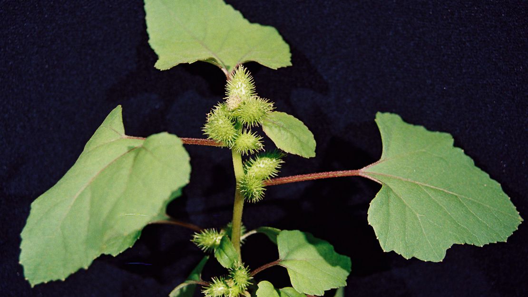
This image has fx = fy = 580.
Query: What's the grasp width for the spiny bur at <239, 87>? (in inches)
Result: Around 0.6 in
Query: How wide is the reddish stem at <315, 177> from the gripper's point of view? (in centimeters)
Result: Around 0.3 cm
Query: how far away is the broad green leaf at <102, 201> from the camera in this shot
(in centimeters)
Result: Around 25.8 cm
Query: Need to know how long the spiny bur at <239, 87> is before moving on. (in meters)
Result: Around 0.022 m
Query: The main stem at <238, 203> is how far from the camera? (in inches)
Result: Around 12.2 in
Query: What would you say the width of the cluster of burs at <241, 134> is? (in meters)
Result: Around 0.035 m
